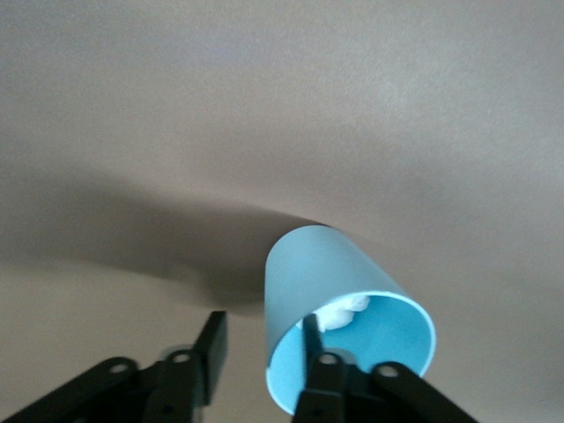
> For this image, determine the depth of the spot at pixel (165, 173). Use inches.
Estimated at 7.0 inches.
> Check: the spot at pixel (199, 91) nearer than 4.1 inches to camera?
No.
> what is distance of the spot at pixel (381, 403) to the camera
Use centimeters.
Looks like 10.3 centimeters.
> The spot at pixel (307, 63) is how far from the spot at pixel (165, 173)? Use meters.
Close to 0.090 meters.
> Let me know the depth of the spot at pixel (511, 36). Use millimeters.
Maybe 171 millimeters.
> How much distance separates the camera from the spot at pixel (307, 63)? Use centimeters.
16.4 centimeters or so.
